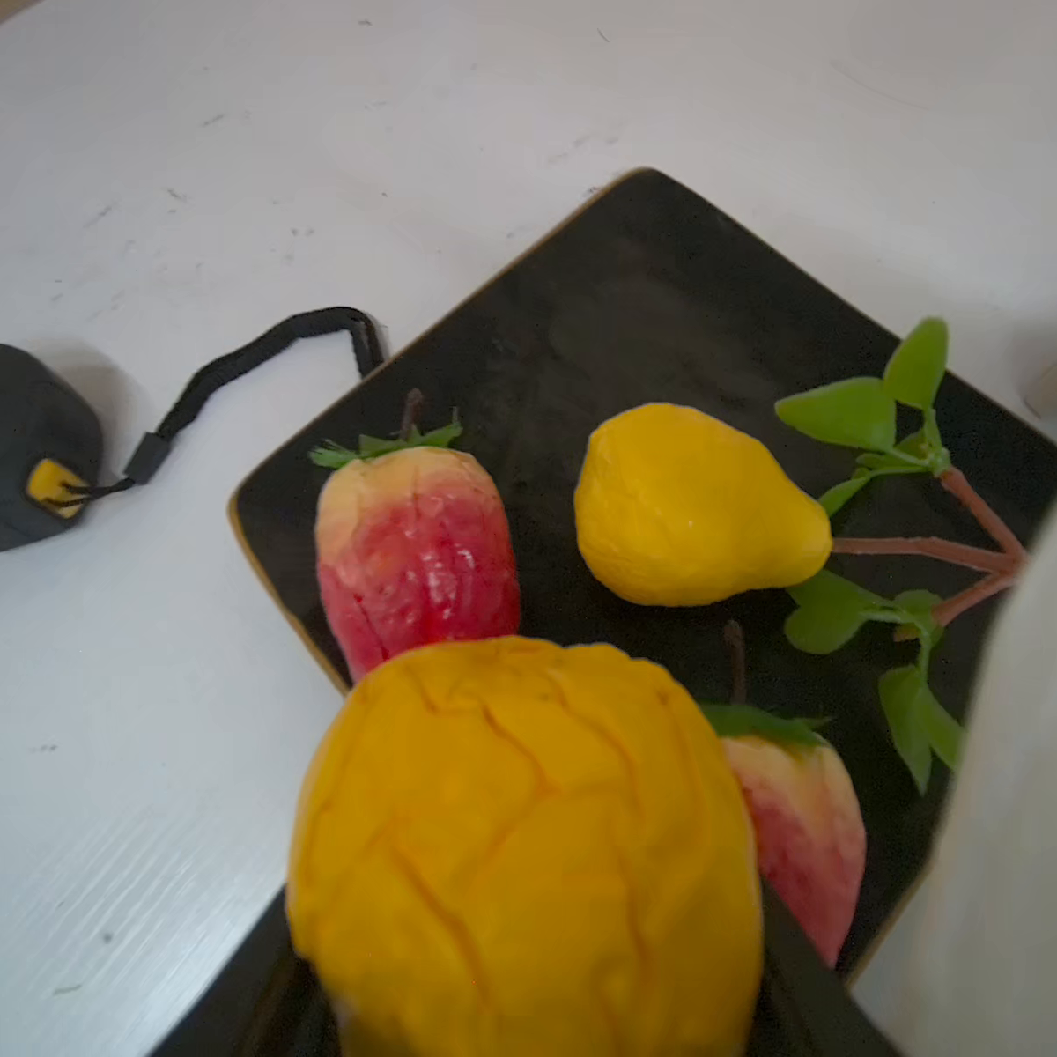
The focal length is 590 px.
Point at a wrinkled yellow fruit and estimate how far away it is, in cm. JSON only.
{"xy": [526, 864], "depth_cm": 6.0}
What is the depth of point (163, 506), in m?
0.206
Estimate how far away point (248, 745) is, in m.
0.177
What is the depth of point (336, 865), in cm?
6.4
